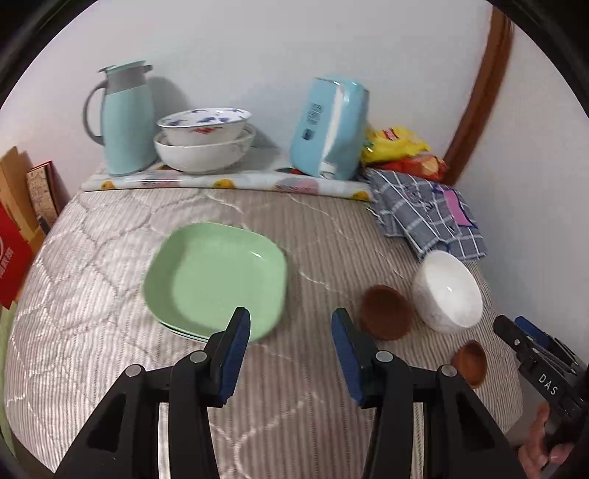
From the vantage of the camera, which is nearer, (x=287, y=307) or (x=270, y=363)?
(x=270, y=363)

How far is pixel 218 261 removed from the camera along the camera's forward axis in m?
0.26

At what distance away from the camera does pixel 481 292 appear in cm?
33.1

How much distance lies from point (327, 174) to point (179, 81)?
1.299ft

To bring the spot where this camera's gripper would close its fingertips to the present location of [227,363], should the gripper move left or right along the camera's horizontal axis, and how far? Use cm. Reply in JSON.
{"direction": "left", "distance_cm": 2.4}

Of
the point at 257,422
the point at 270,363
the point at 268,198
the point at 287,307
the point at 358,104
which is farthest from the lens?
the point at 268,198

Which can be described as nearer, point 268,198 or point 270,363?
point 270,363

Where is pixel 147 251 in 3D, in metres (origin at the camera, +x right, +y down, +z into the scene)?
(-0.198, -0.006, 0.268)

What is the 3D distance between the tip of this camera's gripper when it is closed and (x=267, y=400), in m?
0.12

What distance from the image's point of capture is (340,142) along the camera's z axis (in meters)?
0.31

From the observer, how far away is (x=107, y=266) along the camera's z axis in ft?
0.78

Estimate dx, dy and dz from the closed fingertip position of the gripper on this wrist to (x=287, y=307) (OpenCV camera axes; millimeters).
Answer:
(-4, 24, 126)

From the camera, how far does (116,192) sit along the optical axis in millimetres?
328

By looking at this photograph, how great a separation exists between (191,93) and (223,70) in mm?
88

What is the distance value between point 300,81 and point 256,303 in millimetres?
465

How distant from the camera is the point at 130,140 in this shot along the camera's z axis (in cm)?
31.6

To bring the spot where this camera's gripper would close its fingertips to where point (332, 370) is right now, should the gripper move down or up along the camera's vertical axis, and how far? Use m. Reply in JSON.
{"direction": "down", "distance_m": 0.087}

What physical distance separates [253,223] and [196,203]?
104mm

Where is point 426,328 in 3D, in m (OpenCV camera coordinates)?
(0.189, 0.101, 0.264)

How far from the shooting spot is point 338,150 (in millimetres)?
330

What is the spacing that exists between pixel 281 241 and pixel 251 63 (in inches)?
15.54

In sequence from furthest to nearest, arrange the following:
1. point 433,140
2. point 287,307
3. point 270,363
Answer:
point 433,140, point 287,307, point 270,363

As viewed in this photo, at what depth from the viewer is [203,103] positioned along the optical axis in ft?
1.31

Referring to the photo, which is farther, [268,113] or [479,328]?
[268,113]

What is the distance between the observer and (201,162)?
1.080 feet

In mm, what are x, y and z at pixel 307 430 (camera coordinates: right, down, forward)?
(17, 170, 173)

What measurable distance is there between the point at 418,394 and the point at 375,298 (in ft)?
0.66
